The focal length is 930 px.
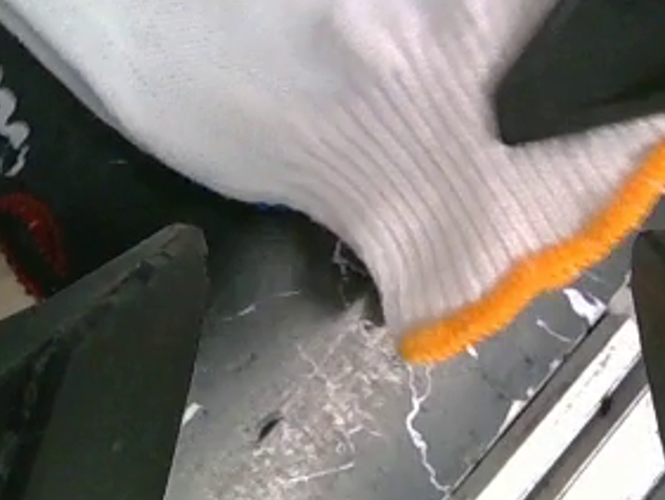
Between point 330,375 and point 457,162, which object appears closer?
point 457,162

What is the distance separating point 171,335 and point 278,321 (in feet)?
0.31

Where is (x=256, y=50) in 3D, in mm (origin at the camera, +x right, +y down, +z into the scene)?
(-17, -44, 205)

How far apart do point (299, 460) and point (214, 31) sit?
105 mm

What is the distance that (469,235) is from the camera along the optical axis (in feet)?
0.65

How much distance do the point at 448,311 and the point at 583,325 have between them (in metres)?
0.07

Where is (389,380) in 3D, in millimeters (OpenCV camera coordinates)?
(15, 32, 240)

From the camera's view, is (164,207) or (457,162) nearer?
(457,162)

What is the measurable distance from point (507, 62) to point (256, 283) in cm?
8.2

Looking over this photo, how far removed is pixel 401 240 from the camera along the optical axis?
0.20 metres

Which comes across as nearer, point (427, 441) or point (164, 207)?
point (164, 207)

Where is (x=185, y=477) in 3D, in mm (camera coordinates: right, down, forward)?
(-34, 52, 228)

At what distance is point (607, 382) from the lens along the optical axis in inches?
10.17

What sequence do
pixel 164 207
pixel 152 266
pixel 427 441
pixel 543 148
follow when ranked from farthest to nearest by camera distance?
1. pixel 427 441
2. pixel 164 207
3. pixel 543 148
4. pixel 152 266

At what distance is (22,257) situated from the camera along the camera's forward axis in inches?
7.80

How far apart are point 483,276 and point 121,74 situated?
0.297ft

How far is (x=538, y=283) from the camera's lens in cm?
19.3

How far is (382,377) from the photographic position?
240 mm

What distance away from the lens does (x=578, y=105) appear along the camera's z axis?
0.18 m

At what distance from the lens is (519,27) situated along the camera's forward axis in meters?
0.19

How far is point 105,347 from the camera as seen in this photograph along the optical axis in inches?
4.35

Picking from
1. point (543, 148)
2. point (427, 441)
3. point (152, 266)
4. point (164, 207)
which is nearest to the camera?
point (152, 266)

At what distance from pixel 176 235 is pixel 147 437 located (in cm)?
3.1
